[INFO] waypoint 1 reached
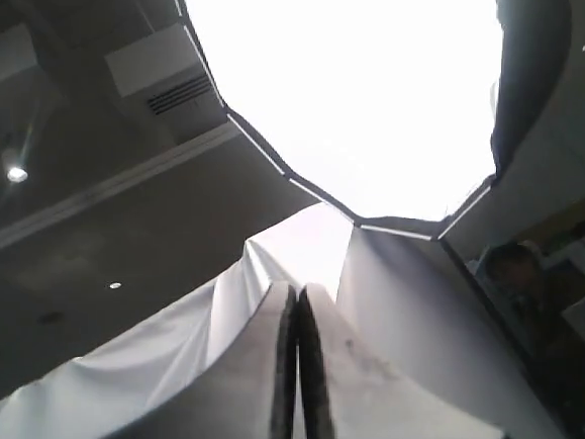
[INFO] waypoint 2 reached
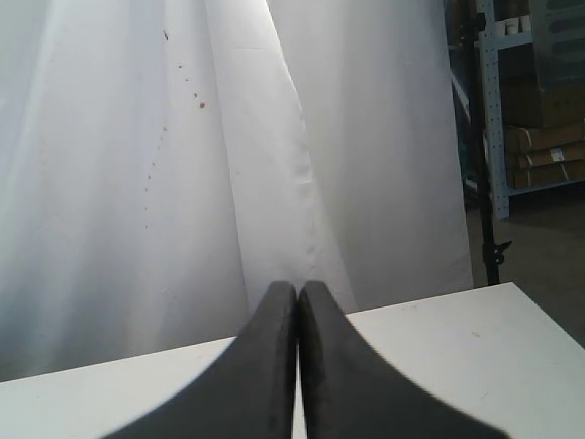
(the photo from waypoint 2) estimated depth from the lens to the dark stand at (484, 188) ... 0.94 m
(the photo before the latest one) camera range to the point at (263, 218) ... 3.38 m
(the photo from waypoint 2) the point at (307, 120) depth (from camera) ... 0.81 m
